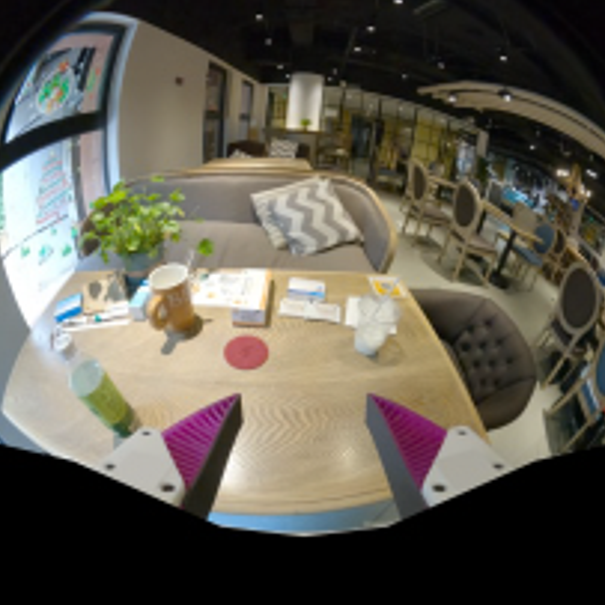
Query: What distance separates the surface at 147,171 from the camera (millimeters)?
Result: 1791 millimeters
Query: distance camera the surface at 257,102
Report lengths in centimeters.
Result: 443.8 centimeters
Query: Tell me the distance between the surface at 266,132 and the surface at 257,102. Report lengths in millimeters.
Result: 1778 millimeters
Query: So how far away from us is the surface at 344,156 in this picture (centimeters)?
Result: 448.3 centimeters
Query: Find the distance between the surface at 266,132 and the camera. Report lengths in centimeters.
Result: 369.2 centimeters
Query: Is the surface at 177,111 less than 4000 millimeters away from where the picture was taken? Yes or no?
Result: yes
